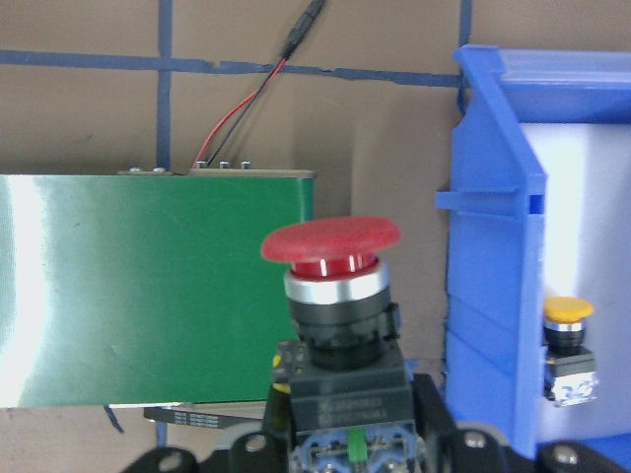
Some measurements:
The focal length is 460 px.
Length of the red-capped button?
Answer:
Around 4.3cm, longest side.
